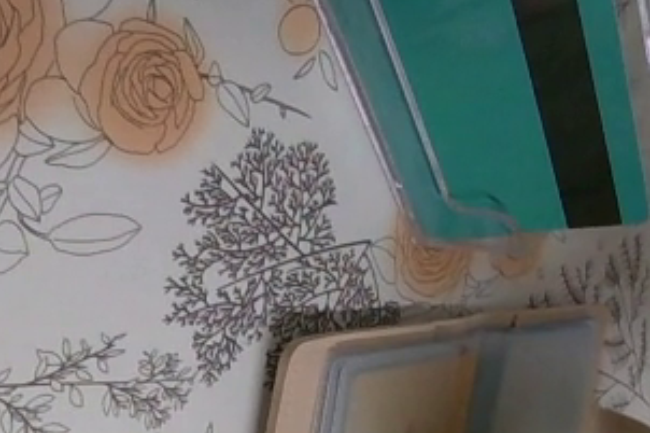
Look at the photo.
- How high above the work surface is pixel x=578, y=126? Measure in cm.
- about 4.5 centimetres
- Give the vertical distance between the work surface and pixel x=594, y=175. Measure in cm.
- about 4.5 centimetres
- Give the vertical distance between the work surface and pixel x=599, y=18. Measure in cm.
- about 5.2 centimetres
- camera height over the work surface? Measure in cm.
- about 14.4 centimetres
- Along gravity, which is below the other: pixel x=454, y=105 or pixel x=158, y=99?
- pixel x=158, y=99
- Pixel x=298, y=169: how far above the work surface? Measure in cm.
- about 0.0 centimetres
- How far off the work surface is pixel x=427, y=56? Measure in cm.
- about 1.9 centimetres
